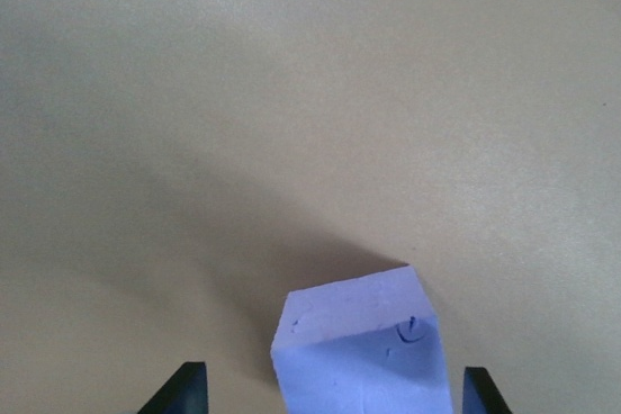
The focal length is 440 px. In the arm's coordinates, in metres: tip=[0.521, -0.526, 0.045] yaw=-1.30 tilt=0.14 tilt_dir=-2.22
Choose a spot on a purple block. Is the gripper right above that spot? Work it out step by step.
Purple block: pixel (358, 359)
Where the gripper would land: (336, 387)
Gap right in the image ≈ 0.009 m
Gap up in the image ≈ 0.016 m
Image right, in the arm's axes = (cos(yaw), sin(yaw)) = (cos(-1.30), sin(-1.30)) = (0.267, -0.964)
Image up, in the arm's axes = (-sin(yaw), cos(yaw)) = (0.964, 0.267)
Move = gap right × image right + gap up × image up = 0.009 × (0.267, -0.964) + 0.016 × (0.964, 0.267) = (0.018, -0.004) m
Goal = tip + move = (0.521, -0.526) + (0.018, -0.004) = (0.539, -0.530) m
Distance to move = √(0.018² + (-0.004)²) = 0.018 m
Lined up (within 0.02 m)? 0.018 < 0.02, so yes
